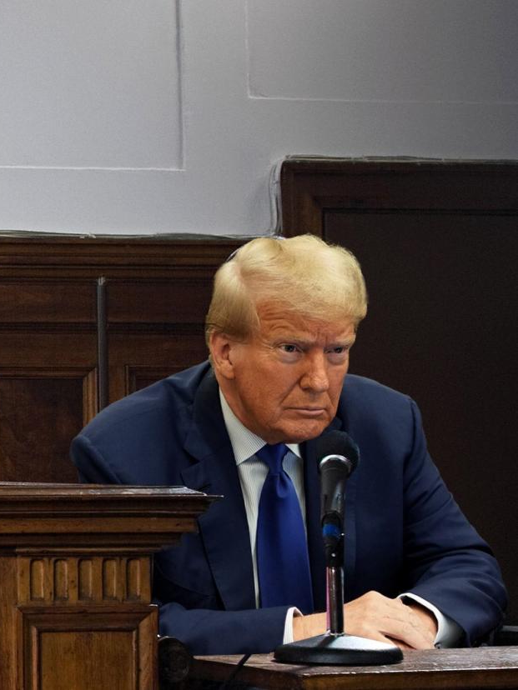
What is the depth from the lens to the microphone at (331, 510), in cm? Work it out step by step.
Opposite edges: (346, 434), (297, 665)
Actual size across the line of sight ≈ 30.9 cm
Size in pixels = √((346 - 297)² + (665 - 434)²) = 236 px
Focal length ≈ 3570 px
Depth = focal length × actual size / size in pixels = 3570 × 30.9 / 236 = 467.4 cm
